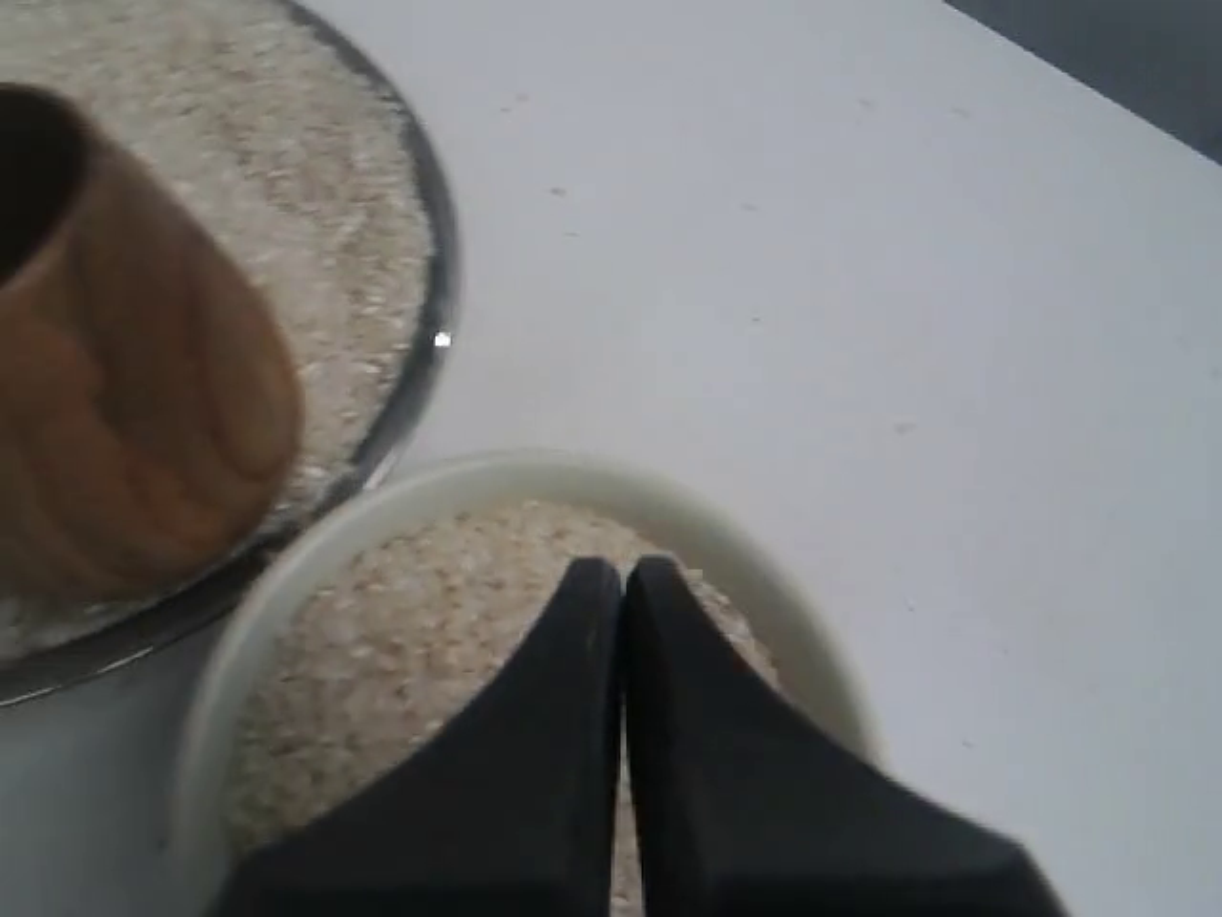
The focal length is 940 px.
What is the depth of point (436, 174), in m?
0.255
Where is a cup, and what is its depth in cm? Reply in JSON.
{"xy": [134, 383], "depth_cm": 14.5}
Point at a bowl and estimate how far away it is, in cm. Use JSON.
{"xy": [251, 612], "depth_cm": 17.4}
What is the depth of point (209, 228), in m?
0.234
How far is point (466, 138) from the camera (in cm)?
31.4
